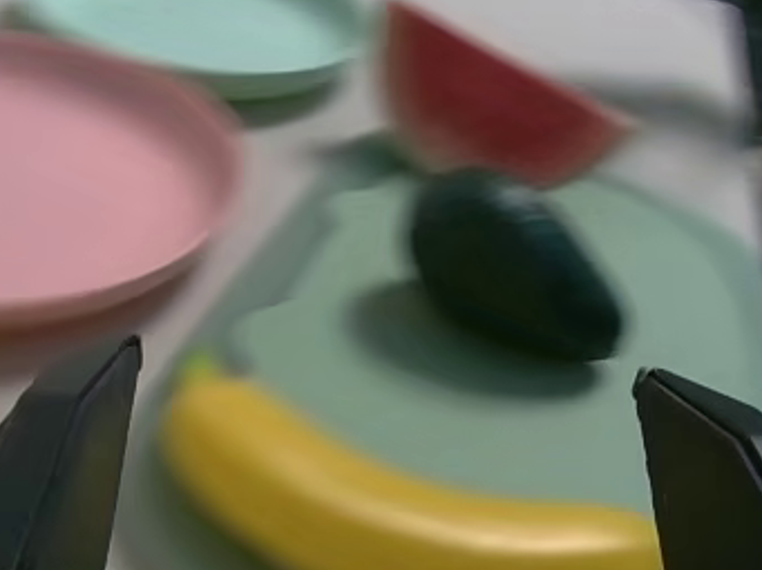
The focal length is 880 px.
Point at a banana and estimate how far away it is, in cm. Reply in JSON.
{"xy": [401, 544], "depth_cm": 21.9}
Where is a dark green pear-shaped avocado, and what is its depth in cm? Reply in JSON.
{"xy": [506, 271], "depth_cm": 30.5}
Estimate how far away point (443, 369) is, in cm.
31.6
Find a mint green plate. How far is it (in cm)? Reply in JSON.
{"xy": [253, 21], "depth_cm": 50.9}
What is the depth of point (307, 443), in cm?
23.6
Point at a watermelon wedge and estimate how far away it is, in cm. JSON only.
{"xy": [461, 103], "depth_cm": 40.6}
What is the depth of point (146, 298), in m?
0.32
